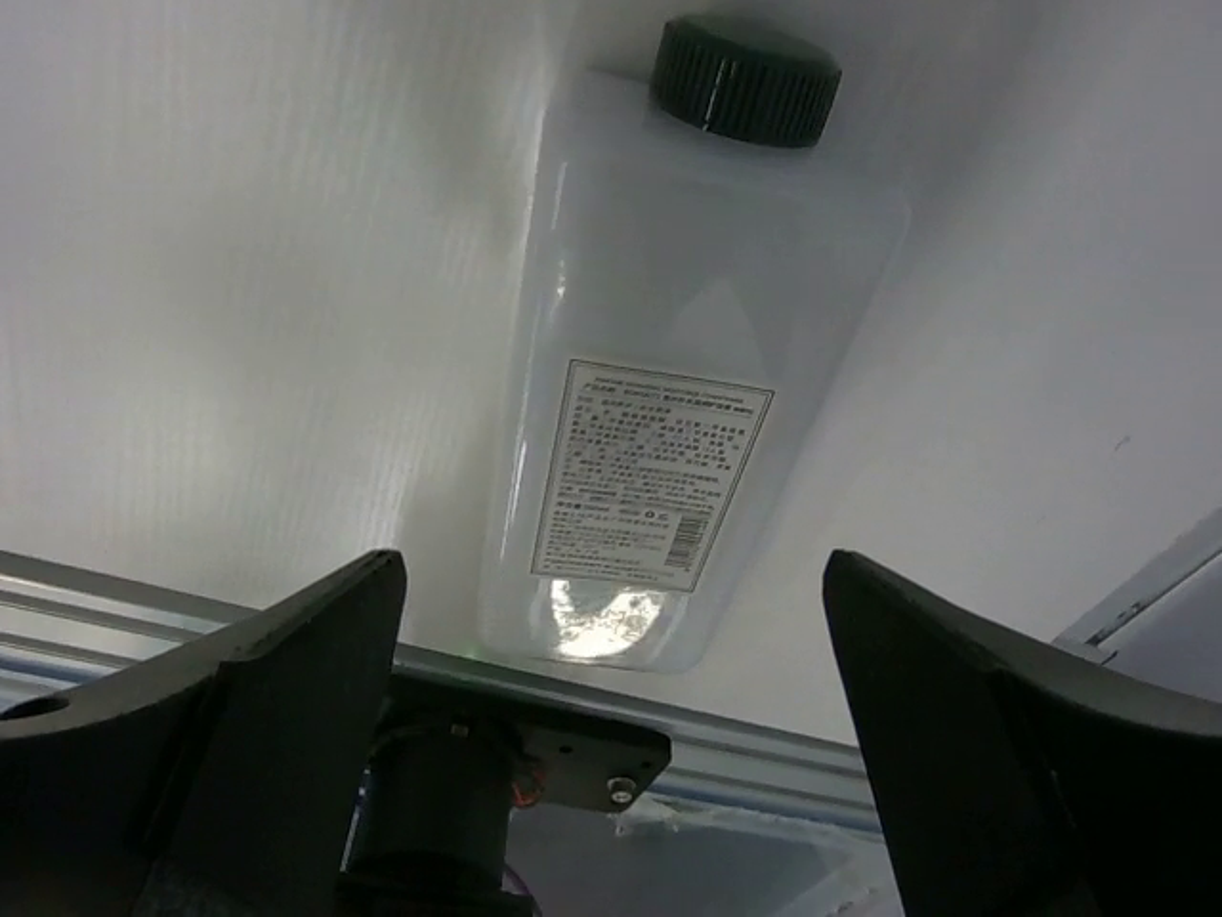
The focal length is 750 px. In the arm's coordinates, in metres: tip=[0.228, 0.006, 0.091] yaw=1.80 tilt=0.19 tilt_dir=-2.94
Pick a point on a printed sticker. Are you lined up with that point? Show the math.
Printed sticker: at (659, 467)
Going straight down, the gripper lands at: (610, 443)
Offset right in the picture ≈ 0.012 m
Offset up in the picture ≈ -0.008 m
Picture right, in the arm's axes = (cos(yaw), sin(yaw)) = (cos(1.80), sin(1.80)) = (-0.227, 0.974)
Picture up, in the arm's axes = (-sin(yaw), cos(yaw)) = (-0.974, -0.227)
Move = offset right × picture right + offset up × picture up = 0.012 × (-0.227, 0.974) + (-0.008) × (-0.974, -0.227) = (0.005, 0.014) m
Goal = tip + move = (0.228, 0.006) + (0.005, 0.014) = (0.233, 0.020) m
Length of the move = √(0.005² + 0.014²) = 0.015 m
Lined up (within 0.02 m)? 0.015 < 0.02, so yes
